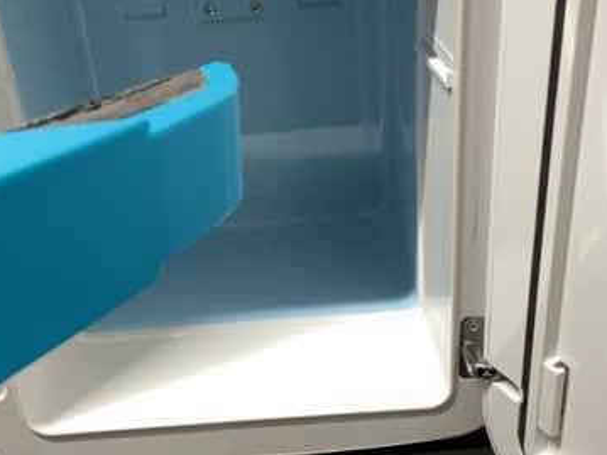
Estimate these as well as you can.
> Does the gap between the lens and pixel (x=92, y=394) exceed 20 cm?
Yes.
> Where along the depth axis is pixel (x=606, y=0), counting from the camera?
I'd estimate 23.4 cm.
> Would pixel (x=481, y=122) be more than 50 cm from the camera in this shot?
No.
> Is pixel (x=284, y=418) more remote from the camera than pixel (x=565, y=22)?
Yes.
